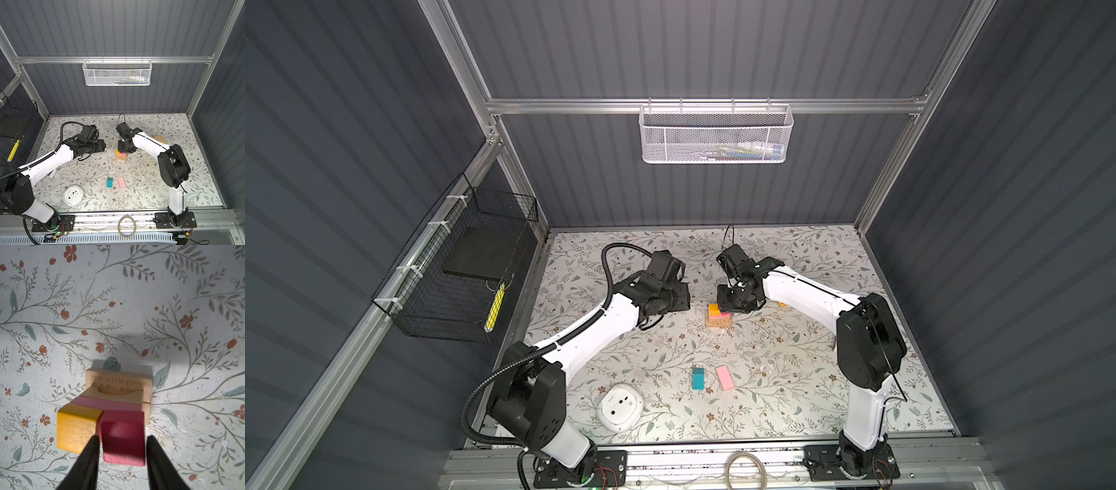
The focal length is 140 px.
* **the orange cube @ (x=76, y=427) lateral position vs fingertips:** left by 32 millimetres
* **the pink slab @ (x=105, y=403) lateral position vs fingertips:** left by 13 millimetres
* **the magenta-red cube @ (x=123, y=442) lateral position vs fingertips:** right by 1 millimetre
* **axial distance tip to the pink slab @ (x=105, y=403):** 26 millimetres
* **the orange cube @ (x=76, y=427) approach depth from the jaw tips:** 7 millimetres
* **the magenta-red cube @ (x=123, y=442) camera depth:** 88 millimetres
